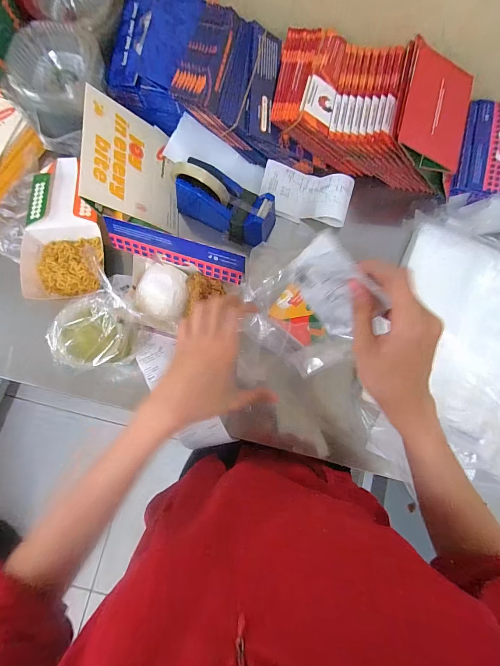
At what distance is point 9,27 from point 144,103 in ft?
0.637

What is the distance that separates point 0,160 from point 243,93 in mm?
402

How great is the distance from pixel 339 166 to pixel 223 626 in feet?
1.975

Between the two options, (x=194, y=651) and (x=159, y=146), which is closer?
(x=194, y=651)

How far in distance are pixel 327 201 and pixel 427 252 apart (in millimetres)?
180

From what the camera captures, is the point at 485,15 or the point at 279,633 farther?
the point at 485,15

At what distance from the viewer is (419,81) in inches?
18.58

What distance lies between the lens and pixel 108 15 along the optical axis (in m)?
0.495

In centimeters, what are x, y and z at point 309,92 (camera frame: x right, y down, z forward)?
(9.1, -37.2, 49.0)

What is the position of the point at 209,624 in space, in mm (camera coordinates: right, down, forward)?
(-23, 163, 178)

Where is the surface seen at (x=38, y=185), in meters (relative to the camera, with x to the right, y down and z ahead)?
(-0.340, -0.237, 0.511)

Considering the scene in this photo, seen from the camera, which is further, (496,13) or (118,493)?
(496,13)

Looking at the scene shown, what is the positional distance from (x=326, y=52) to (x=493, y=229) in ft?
1.282

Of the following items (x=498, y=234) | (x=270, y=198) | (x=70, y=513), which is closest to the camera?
(x=70, y=513)

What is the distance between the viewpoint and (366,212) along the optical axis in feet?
1.881

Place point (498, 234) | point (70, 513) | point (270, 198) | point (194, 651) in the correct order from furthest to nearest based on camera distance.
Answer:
point (498, 234), point (270, 198), point (70, 513), point (194, 651)

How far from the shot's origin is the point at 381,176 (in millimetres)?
547

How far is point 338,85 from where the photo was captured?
1.645 feet

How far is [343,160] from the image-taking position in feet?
1.748

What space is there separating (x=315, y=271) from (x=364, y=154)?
0.353 metres

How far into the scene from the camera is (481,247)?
0.500 m

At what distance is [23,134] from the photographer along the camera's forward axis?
0.521 metres

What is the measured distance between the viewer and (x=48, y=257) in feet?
1.653
